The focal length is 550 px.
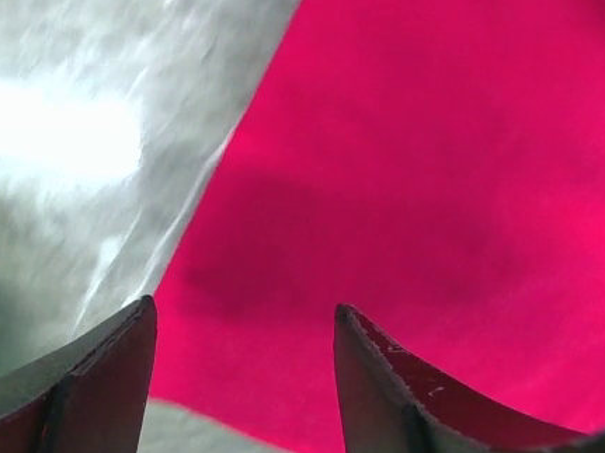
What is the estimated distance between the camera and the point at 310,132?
0.154 m

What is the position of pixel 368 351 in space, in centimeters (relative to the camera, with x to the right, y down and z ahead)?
(1.3, 2.4, 10.6)

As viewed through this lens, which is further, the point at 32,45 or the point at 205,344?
the point at 205,344

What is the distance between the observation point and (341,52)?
0.478 feet

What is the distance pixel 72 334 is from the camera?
0.174 m

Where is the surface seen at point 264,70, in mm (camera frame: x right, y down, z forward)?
(-10, -41, 146)

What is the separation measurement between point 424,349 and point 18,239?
0.134 m

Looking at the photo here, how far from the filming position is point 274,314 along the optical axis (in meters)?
0.177

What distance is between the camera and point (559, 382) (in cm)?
19.4

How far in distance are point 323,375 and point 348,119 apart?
8.8 cm

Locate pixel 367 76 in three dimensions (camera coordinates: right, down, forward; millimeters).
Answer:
(17, -40, 149)

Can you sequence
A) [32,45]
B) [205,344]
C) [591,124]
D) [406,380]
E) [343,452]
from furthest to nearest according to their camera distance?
[343,452] → [205,344] → [591,124] → [32,45] → [406,380]

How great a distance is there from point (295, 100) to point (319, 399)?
10.5cm

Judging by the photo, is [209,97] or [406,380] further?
[209,97]

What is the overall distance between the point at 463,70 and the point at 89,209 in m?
0.111

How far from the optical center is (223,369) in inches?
7.27

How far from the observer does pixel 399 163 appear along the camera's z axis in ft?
0.523

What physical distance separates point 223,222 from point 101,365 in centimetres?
7.1

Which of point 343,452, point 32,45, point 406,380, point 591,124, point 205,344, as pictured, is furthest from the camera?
point 343,452

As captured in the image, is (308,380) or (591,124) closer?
(591,124)

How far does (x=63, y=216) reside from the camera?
158mm

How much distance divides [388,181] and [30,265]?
111mm

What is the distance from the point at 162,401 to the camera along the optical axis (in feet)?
0.619
